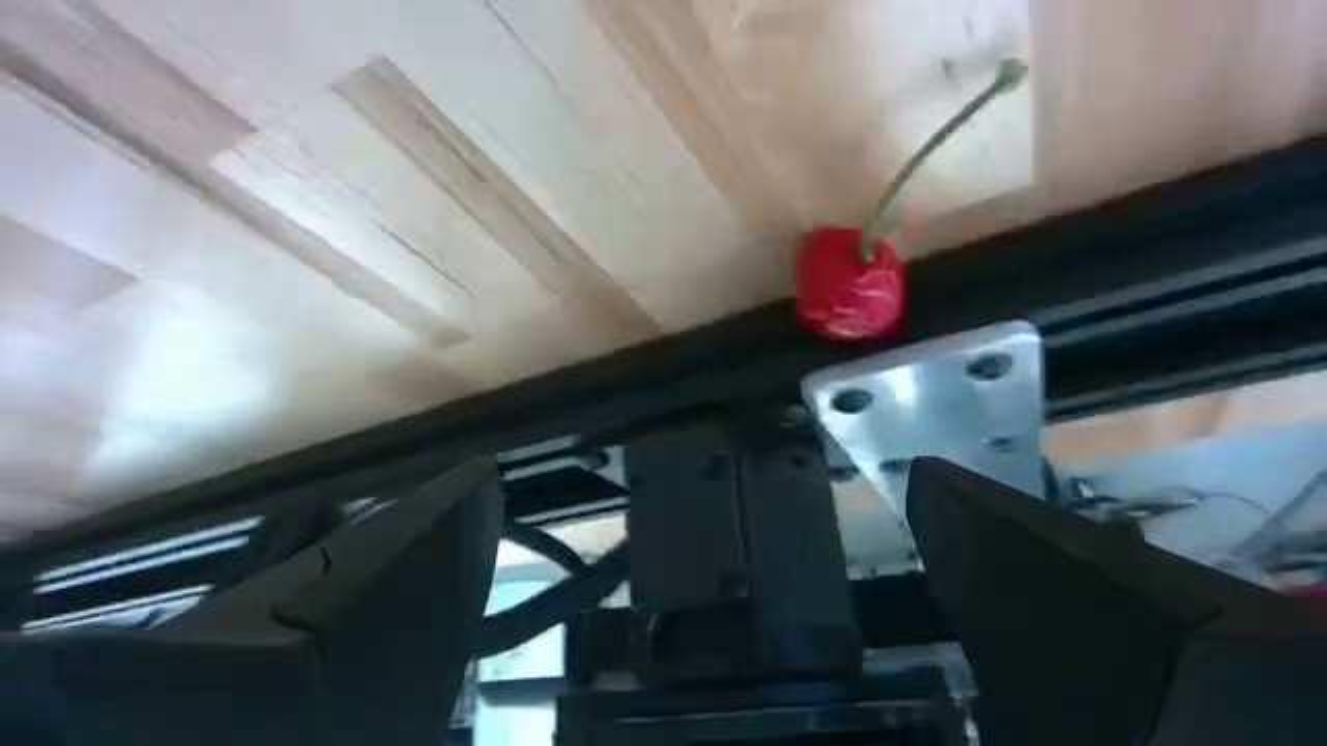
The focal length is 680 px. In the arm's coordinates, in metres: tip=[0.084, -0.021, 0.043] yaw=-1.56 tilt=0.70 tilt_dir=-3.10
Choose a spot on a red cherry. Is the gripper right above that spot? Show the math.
Red cherry: at (851, 289)
Going straight down, the gripper lands at: (706, 216)
Gap right in the image ≈ 0.029 m
Gap up in the image ≈ -0.006 m
Image right, in the arm's axes = (cos(yaw), sin(yaw)) = (cos(-1.56), sin(-1.56)) = (0.011, -1.000)
Image up, in the arm's axes = (-sin(yaw), cos(yaw)) = (1.000, 0.011)
Move = gap right × image right + gap up × image up = 0.029 × (0.011, -1.000) + (-0.006) × (1.000, 0.011) = (-0.006, -0.029) m
New position = tip + move = (0.084, -0.021) + (-0.006, -0.029) = (0.078, -0.050) m
Length of the move = √((-0.006)² + (-0.029)²) = 0.030 m
Lined up (within 0.02 m)? 0.030 ≥ 0.02, so no
